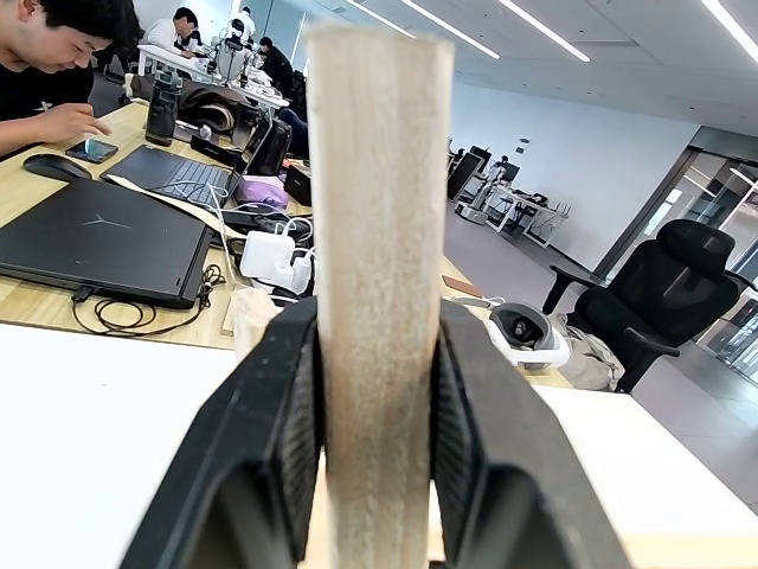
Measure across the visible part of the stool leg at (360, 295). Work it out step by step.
True span ≈ 2.4 cm
Endpoints: (318, 295), (439, 295)
Span in pixels = 439 - 318 = 121 px
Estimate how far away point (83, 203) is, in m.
0.61
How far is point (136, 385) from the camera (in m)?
0.38
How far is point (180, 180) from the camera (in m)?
0.91
